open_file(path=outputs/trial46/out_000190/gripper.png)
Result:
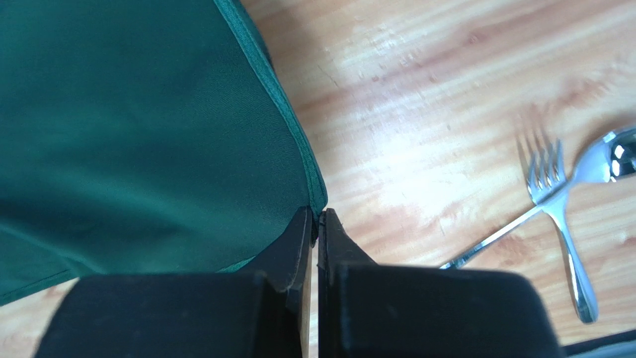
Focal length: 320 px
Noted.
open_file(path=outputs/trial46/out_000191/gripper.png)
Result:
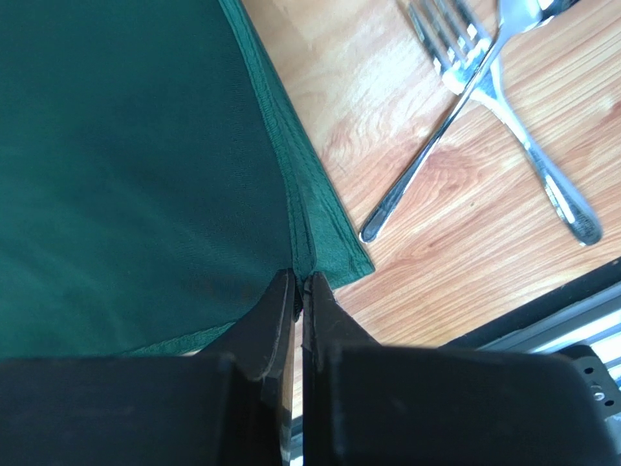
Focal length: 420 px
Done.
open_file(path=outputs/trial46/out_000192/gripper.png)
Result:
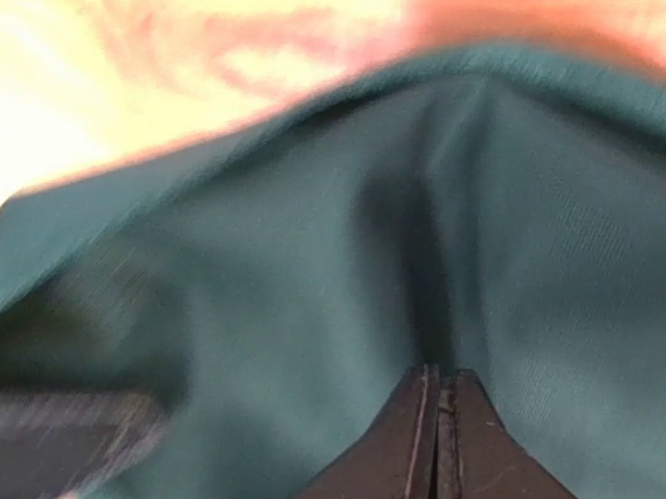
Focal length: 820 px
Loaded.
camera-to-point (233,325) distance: 18.0 cm
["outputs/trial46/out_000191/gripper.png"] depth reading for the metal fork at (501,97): 19.3 cm
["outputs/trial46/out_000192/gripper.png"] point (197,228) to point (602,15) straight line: 9.1 cm
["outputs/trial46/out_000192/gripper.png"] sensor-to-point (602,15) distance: 12.8 cm
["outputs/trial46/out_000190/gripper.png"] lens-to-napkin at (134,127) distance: 20.7 cm
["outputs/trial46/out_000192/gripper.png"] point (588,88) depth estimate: 13.3 cm
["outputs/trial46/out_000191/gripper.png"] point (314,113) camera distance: 19.5 cm
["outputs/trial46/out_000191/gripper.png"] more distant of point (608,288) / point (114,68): Point (608,288)
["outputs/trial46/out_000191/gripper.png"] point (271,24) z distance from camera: 17.6 cm
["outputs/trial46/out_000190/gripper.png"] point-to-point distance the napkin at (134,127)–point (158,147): 1.9 cm
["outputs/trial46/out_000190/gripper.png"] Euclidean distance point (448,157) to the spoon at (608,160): 9.0 cm
